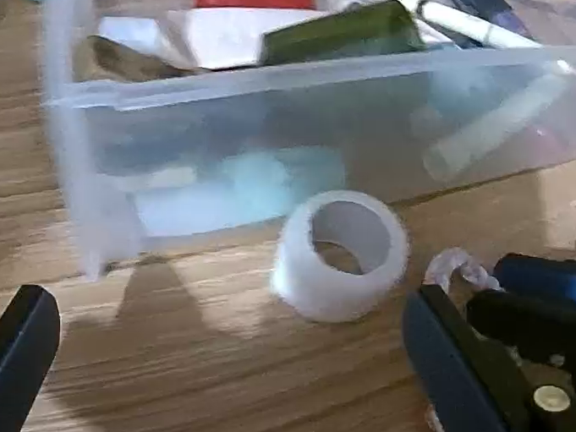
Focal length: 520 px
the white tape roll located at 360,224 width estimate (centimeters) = 3.8
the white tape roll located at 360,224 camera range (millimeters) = 163
